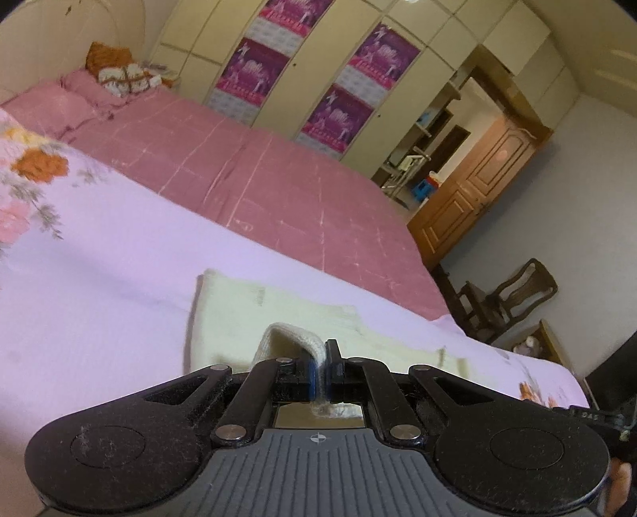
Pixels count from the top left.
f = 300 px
- Let me know the depth of the surface at (479, 257).
(A) 1.4 feet
(B) 9.1 feet
(C) 2.7 feet
(D) 4.9 feet
- (B)
- Depth check: which is nearer the camera, the surface at (567, 287) or the surface at (274, 26)?
(A) the surface at (274, 26)
(B) the surface at (567, 287)
- (A)
- Which is further into the scene, the surface at (253, 96) or the surface at (293, 197)?
(A) the surface at (253, 96)
(B) the surface at (293, 197)
- (A)
